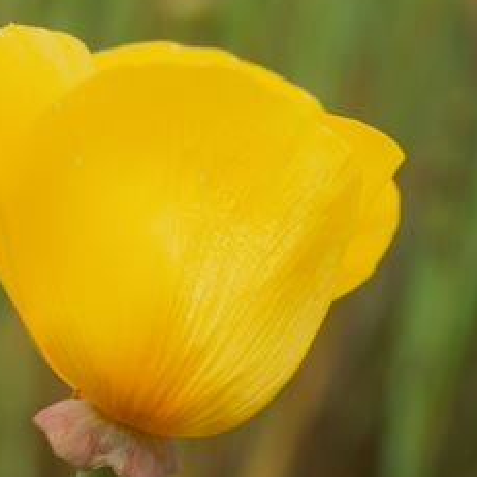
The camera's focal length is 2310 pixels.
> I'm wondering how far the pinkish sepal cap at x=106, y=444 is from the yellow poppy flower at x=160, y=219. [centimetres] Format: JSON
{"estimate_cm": 1.9}
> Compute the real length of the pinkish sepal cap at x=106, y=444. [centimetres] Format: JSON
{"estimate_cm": 1.2}
